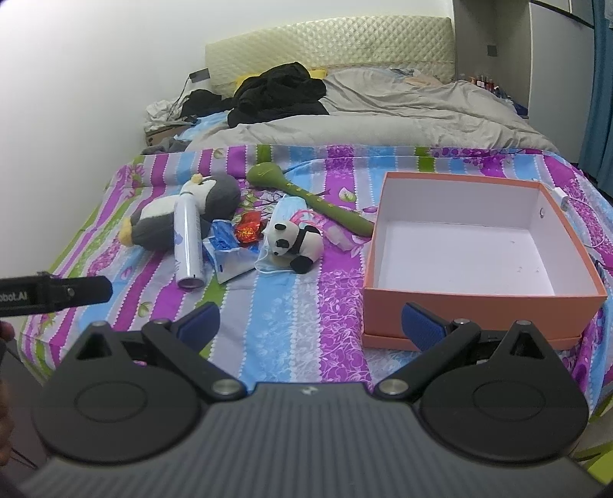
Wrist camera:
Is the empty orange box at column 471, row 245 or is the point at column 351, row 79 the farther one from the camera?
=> The point at column 351, row 79.
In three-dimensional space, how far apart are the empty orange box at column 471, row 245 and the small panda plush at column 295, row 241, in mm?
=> 336mm.
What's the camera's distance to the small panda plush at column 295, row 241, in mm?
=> 498mm.
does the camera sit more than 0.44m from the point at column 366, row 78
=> Yes.
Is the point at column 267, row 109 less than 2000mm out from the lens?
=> Yes.
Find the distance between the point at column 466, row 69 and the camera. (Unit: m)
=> 1.610m.
